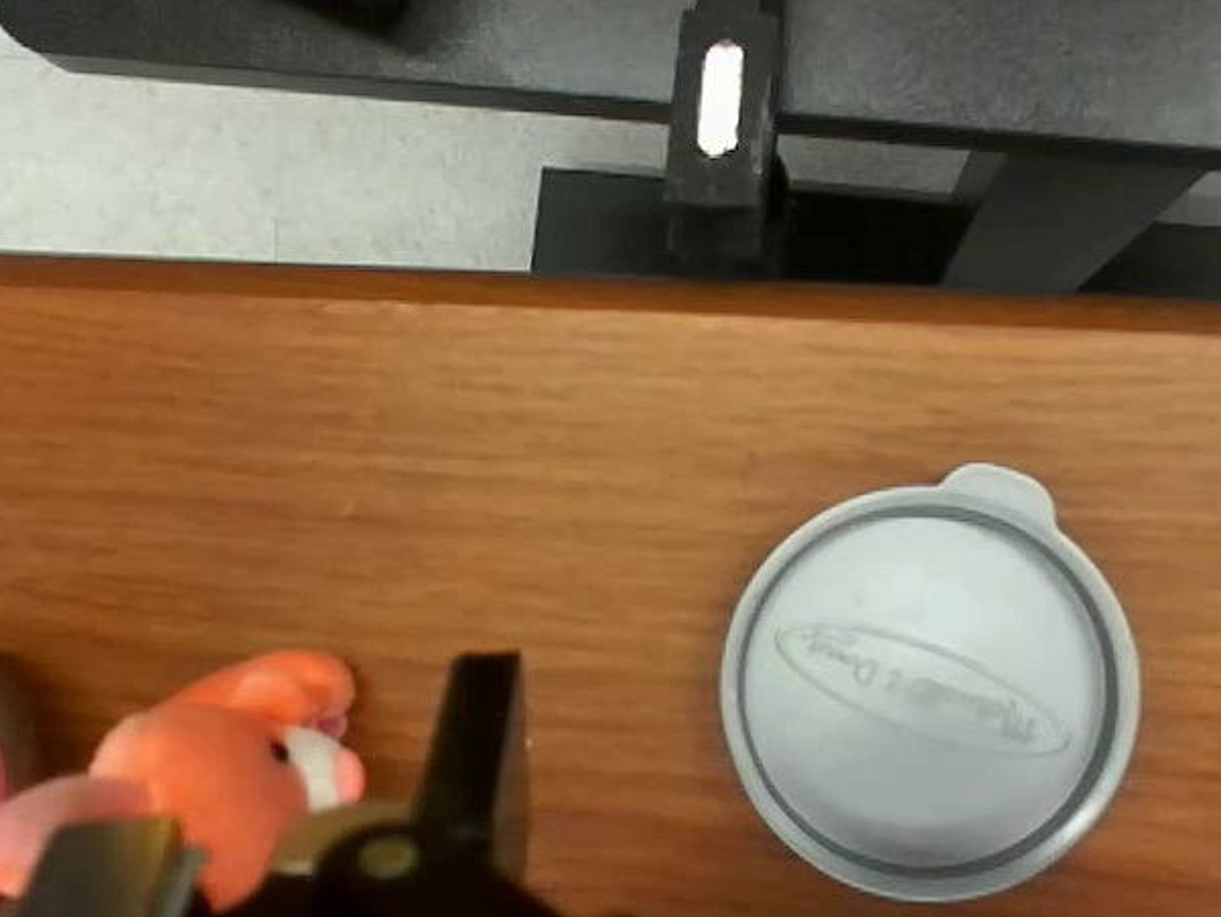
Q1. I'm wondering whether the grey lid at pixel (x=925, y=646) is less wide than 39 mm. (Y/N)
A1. N

